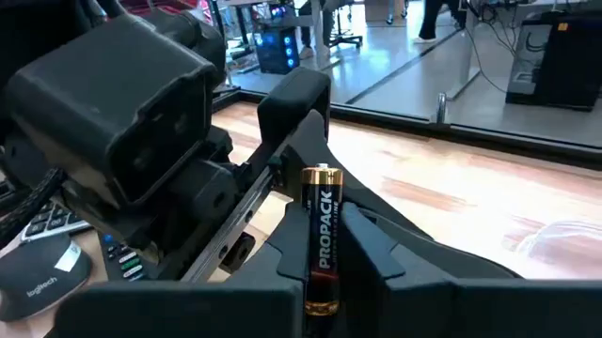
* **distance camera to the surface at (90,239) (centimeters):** 34
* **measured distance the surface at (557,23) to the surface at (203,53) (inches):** 90
